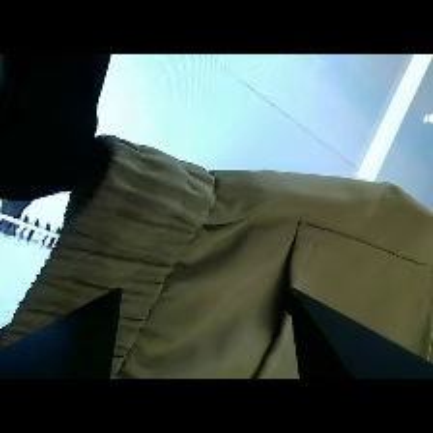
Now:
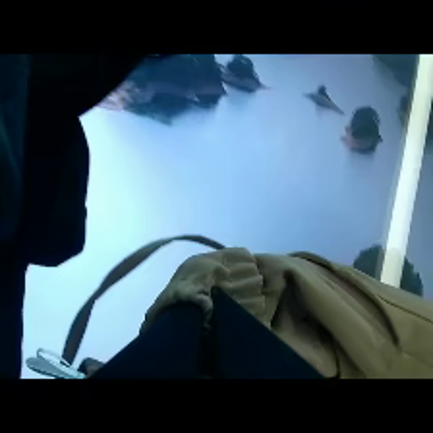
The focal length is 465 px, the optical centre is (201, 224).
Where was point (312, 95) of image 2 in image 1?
out of view
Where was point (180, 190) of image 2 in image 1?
[218, 117]
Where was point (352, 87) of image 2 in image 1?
out of view
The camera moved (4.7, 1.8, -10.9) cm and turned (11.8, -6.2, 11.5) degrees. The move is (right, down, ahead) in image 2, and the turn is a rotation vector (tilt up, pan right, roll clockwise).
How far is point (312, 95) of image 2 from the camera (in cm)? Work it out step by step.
Match in image 1: out of view, so can't triangulate
Estimated depth ≈ 42.4 cm
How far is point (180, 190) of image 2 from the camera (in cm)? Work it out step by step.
Match in image 1: (218, 117)
Lens distortion: small
Corrected for the turn = (218, 117) rotated by (-11.8, 6.2, -11.5) degrees = (256, 207)
Disparity in x = 256 − 180 = 76 px
Pixels from centre = 256 − 201 = 55 px
Depth = (focal length × move right − pixels from centre × move ahead) ÷ disparity = (465 × 4.7 − 55 × (-10.9)) ÷ 76 = (2185.5 − (-599.5)) ÷ 76 = 2785 ÷ 76 = 36.6 cm
